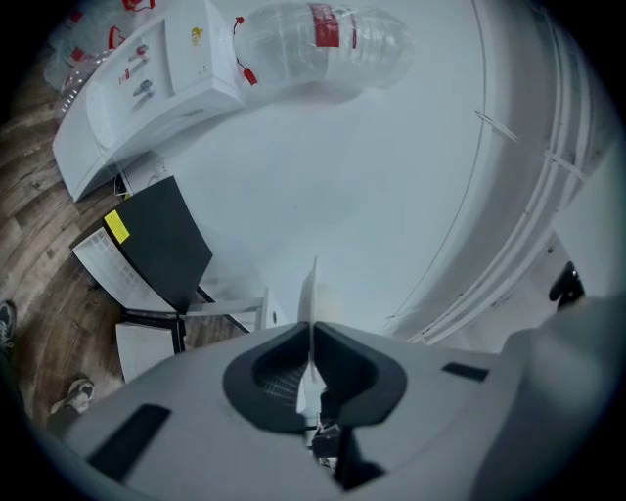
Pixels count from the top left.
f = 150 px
<question>Is the spot at pixel (428, 319) less than 140 cm away from where the picture was taken?</question>
<answer>no</answer>
<question>Ranking the spot at pixel (382, 196) and the spot at pixel (296, 295) by distance from the camera, which comes out farther?</question>
<answer>the spot at pixel (296, 295)</answer>
<question>what is distance of the spot at pixel (250, 221) to the camera
A rough figure will do.</question>
<answer>70 cm</answer>
<question>please estimate depth for the spot at pixel (375, 250)
A rough figure will do.</question>
<answer>99 cm</answer>
<question>In this image, is the spot at pixel (215, 335) over 300 cm away from the camera?</question>
<answer>no</answer>
<question>What's the z-distance of the spot at pixel (198, 338) from the camera? A rough figure will do.</question>
<answer>96 cm</answer>
<question>How far does the spot at pixel (428, 319) sit from the spot at pixel (250, 221)? A rough figure will do.</question>
<answer>387 cm</answer>
